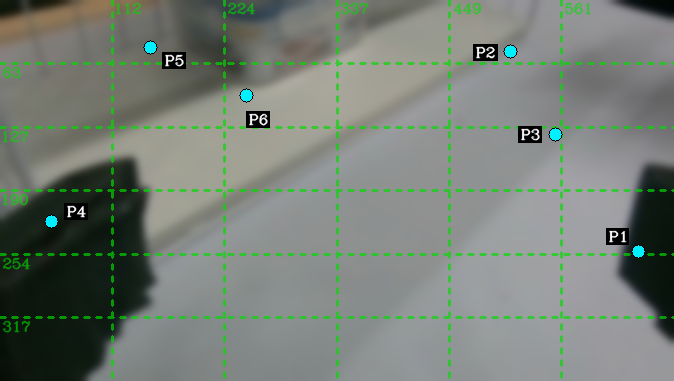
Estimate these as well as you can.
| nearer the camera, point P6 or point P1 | point P1 |
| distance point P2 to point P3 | 12.0 cm |
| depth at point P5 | 32.5 cm |
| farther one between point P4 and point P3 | point P3 |
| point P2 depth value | 40.1 cm |
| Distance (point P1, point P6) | 23.9 cm |
